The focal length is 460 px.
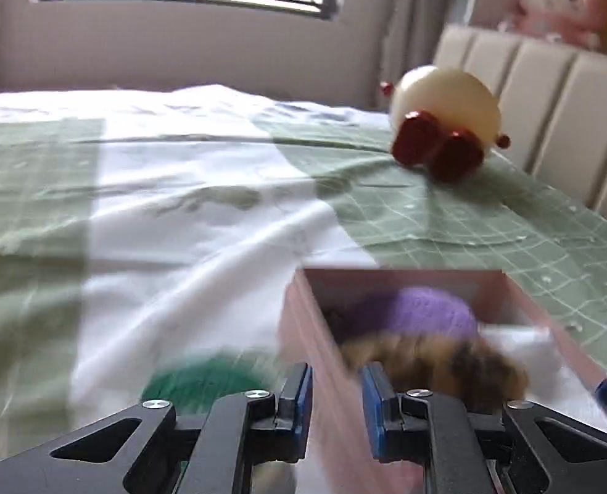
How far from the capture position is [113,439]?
0.080 metres

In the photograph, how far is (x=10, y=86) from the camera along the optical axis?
1649 millimetres

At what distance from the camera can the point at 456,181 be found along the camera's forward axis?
80.2cm

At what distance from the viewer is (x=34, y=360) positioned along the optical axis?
282 mm

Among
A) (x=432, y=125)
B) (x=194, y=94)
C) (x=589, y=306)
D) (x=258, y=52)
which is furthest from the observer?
(x=258, y=52)

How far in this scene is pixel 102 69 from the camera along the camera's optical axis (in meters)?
1.768

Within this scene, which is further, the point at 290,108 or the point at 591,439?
the point at 290,108

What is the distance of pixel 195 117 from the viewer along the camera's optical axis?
35.20 inches

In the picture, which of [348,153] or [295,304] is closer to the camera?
[295,304]

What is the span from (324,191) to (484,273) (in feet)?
1.014

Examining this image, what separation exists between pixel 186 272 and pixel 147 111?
63.9cm

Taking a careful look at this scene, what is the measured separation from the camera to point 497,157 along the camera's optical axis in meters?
0.981

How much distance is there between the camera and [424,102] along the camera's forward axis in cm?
80.0

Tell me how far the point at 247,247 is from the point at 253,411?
36.7 cm

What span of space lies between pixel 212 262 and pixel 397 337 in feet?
0.689

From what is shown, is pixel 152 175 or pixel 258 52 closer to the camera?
pixel 152 175

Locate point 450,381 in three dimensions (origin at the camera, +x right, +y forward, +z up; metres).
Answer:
(0.083, 0.245, -0.076)

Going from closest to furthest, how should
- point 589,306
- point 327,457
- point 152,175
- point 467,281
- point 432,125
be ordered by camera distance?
point 327,457 → point 467,281 → point 589,306 → point 152,175 → point 432,125

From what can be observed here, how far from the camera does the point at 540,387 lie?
0.284 meters

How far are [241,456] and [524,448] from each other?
0.171 ft

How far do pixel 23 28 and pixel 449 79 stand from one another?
1800 millimetres

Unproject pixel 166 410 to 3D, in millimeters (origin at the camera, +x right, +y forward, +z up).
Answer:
(-29, 89, -33)

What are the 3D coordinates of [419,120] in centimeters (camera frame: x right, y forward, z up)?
(20.1, 77.1, 22.2)
